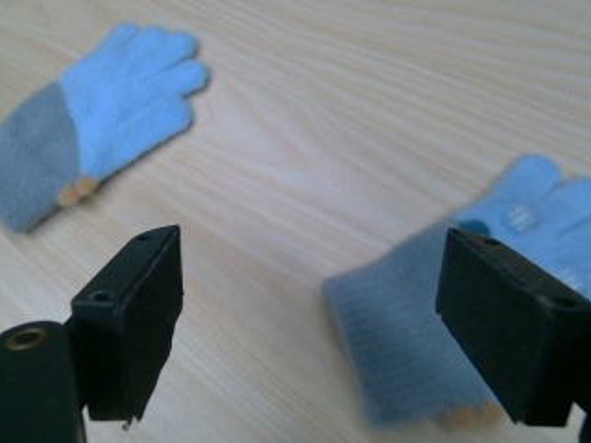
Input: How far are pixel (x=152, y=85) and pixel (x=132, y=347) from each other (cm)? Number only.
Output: 17.7
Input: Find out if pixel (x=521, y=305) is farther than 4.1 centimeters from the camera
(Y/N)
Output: Y
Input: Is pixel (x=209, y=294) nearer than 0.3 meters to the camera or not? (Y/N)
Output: Y
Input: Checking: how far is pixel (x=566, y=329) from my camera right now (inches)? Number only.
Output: 2.6
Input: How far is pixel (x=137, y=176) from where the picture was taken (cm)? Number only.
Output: 19.8
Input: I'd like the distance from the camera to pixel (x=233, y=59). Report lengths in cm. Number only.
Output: 22.1
